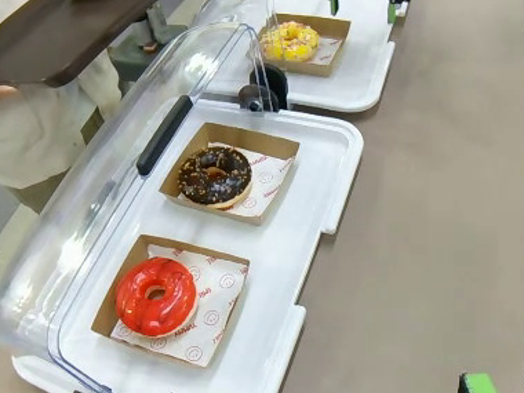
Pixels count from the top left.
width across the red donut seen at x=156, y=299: 89 millimetres.
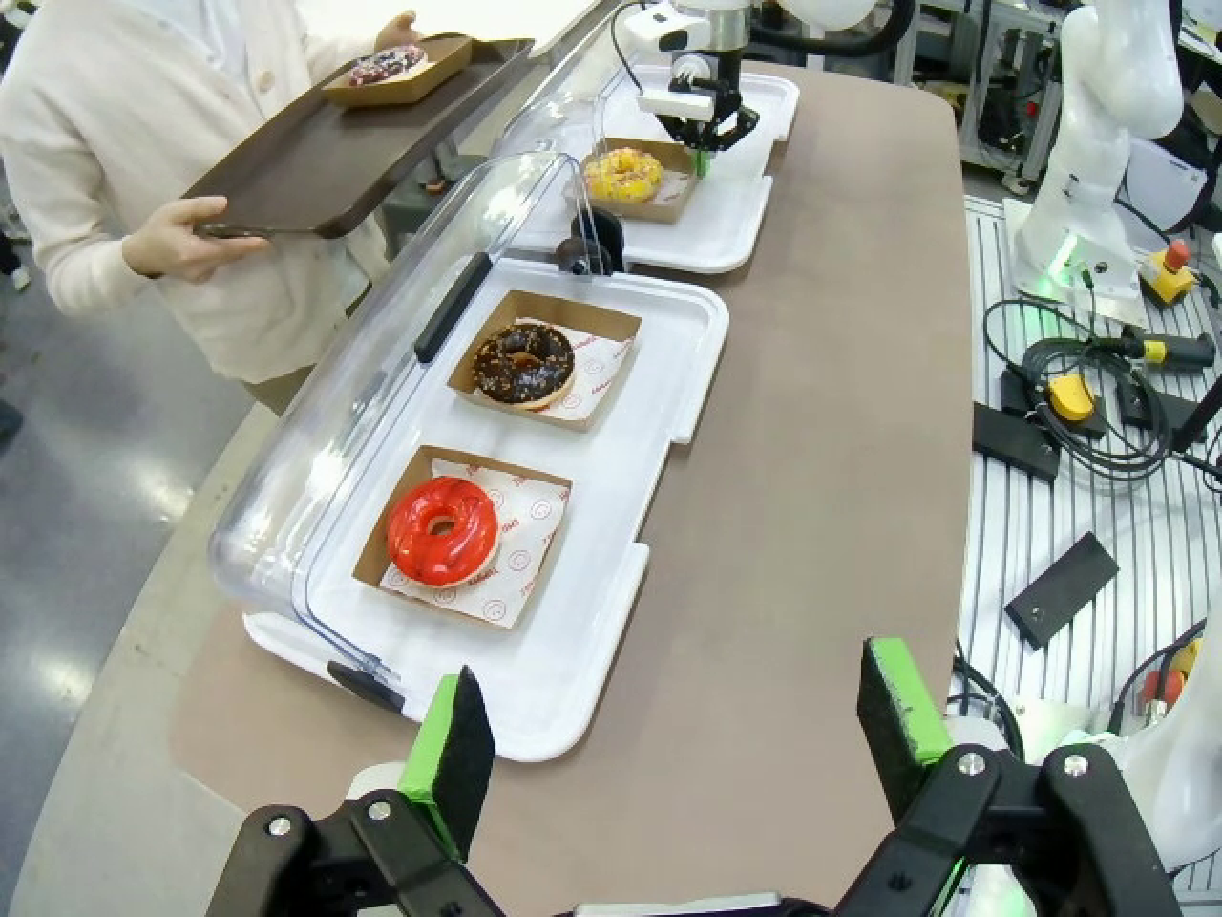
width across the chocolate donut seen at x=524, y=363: 91 millimetres.
